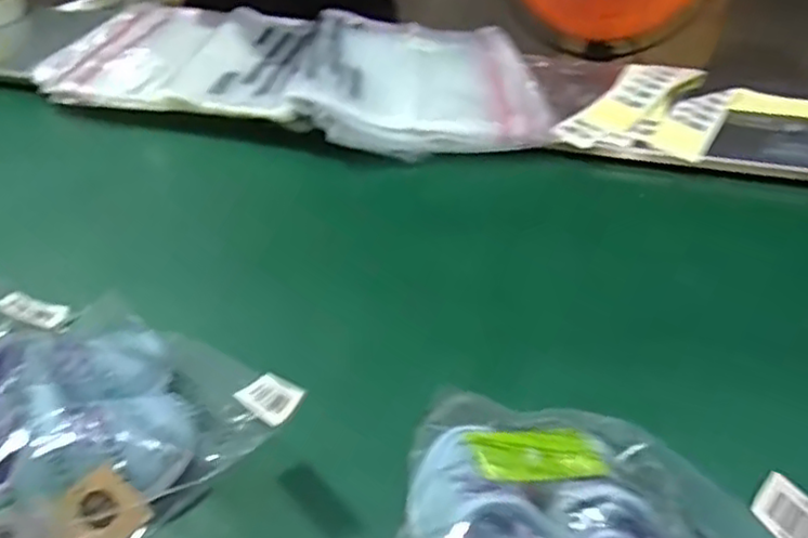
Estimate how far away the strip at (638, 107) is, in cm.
88.2
